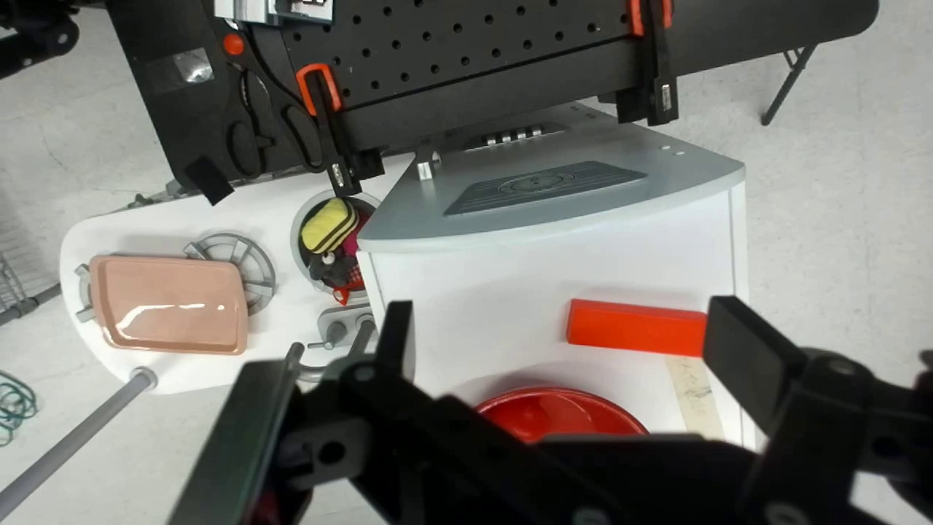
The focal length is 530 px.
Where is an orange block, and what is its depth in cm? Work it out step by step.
Location: (610, 325)
Edge pixels: (634, 349), (638, 305)
Apparent size = sqrt((638 - 634)^2 + (349 - 305)^2) = 44 px
Physical size: about 3.1 cm
Distance from the camera = focal length * physical size / apparent size = 530 * 3.1 / 44 = 37.3 cm
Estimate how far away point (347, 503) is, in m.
1.469
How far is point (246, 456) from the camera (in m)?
0.089
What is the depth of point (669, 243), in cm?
35.4
